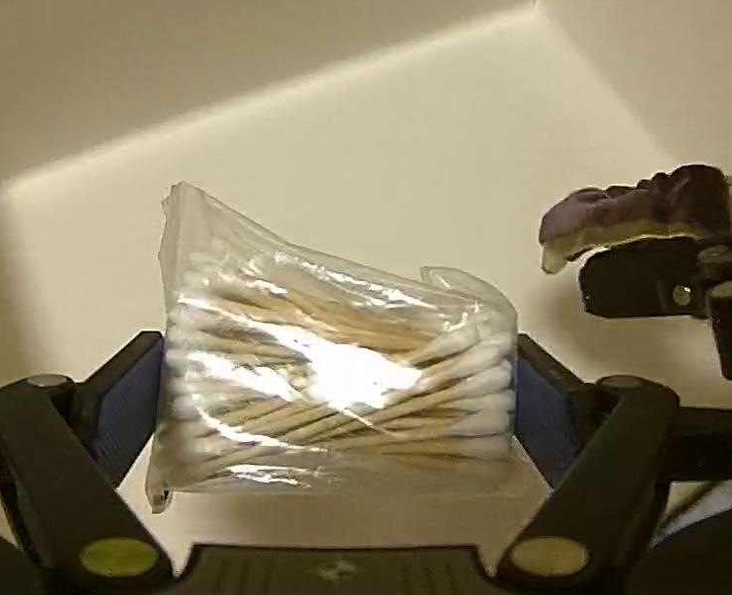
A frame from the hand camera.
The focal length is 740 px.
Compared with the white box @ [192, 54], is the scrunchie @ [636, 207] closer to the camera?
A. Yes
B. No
A
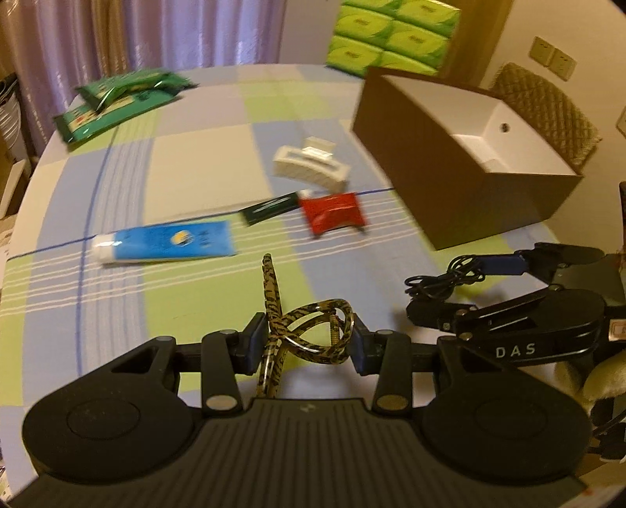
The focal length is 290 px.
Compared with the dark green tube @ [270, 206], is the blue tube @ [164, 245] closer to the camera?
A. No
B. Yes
B
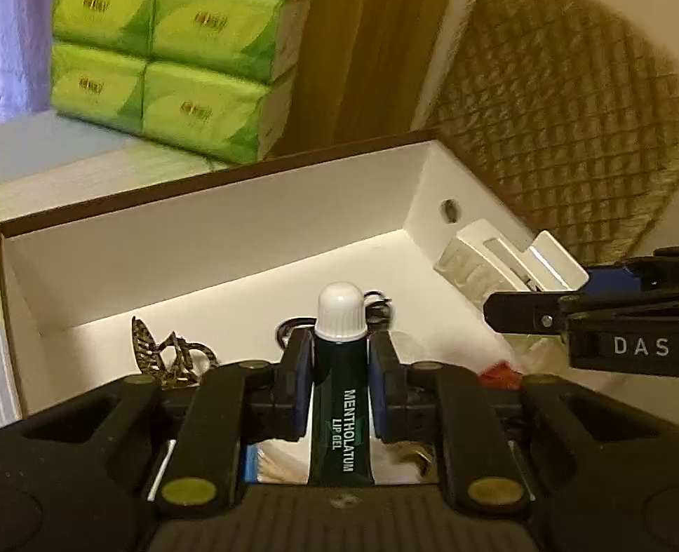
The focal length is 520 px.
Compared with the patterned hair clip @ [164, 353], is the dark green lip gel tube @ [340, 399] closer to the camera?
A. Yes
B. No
A
